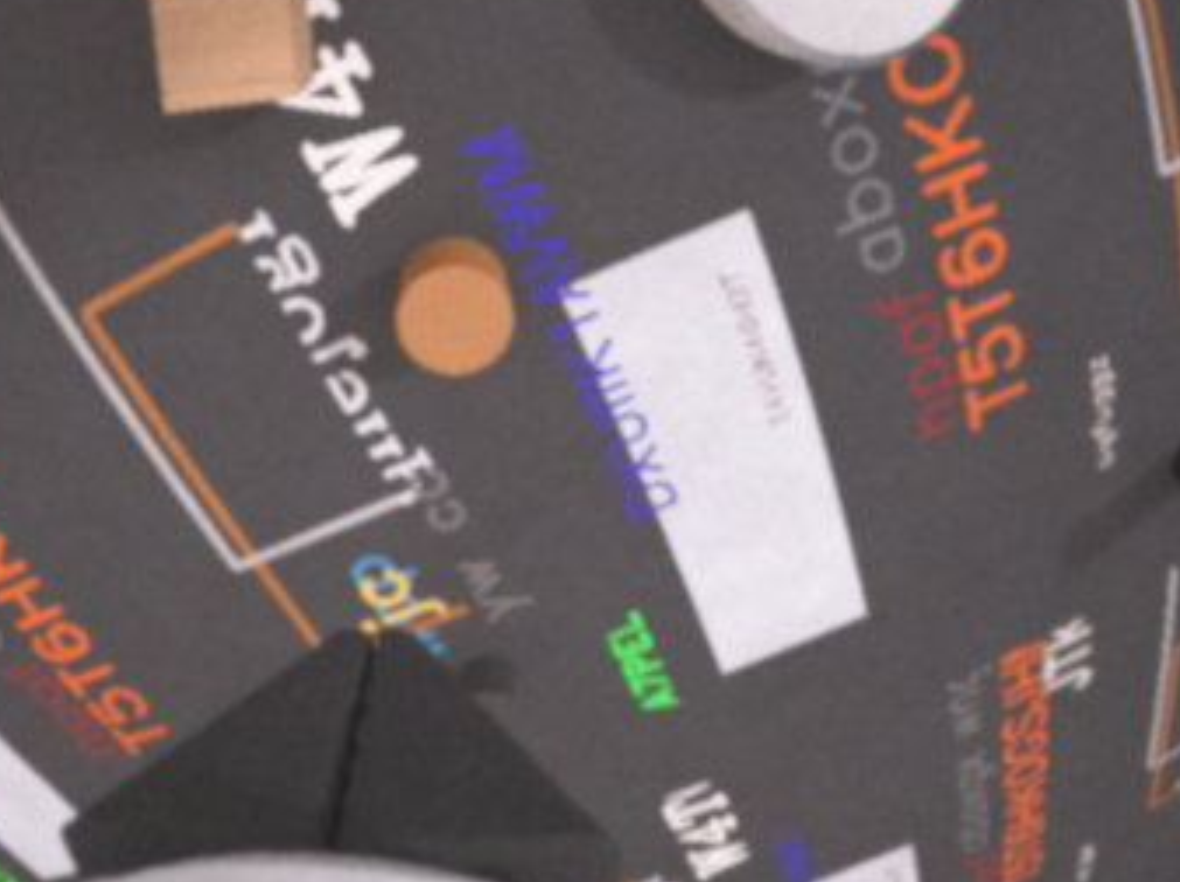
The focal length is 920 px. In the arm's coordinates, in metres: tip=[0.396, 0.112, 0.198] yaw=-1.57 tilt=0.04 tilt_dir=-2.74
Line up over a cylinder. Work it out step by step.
Cylinder: pixel (453, 306)
Going straight down, the gripper lands at: (413, 230)
Error right in the image ≈ 0.012 m
Error up in the image ≈ -0.014 m
Image right, in the arm's axes = (cos(yaw), sin(yaw)) = (cos(-1.57), sin(-1.57)) = (0.001, -1.000)
Image up, in the arm's axes = (-sin(yaw), cos(yaw)) = (1.000, 0.001)
Move = error right · image right + error up · image up = 0.012 · (0.001, -1.000) + (-0.014) · (1.000, 0.001) = (-0.014, -0.012) m
New position = tip + move = (0.396, 0.112) + (-0.014, -0.012) = (0.382, 0.100) m
Length of the move = √((-0.014)² + (-0.012)²) = 0.018 m
Lined up already (within 0.02 m)? 0.018 < 0.02, so yes
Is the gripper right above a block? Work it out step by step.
Block: pixel (232, 36)
Going straight down, the gripper lands at: (413, 230)
Error right in the image ≈ -0.043 m
Error up in the image ≈ 0.064 m
Image right, in the arm's axes = (cos(yaw), sin(yaw)) = (cos(-1.57), sin(-1.57)) = (0.001, -1.000)
Image up, in the arm's axes = (-sin(yaw), cos(yaw)) = (1.000, 0.001)
Move = error right · image right + error up · image up = -0.043 · (0.001, -1.000) + 0.064 · (1.000, 0.001) = (0.064, 0.043) m
New position = tip + move = (0.396, 0.112) + (0.064, 0.043) = (0.460, 0.155) m
Length of the move = √(0.064² + 0.043²) = 0.077 m
Lined up (within 0.02 m)? 0.077 ≥ 0.02, so no
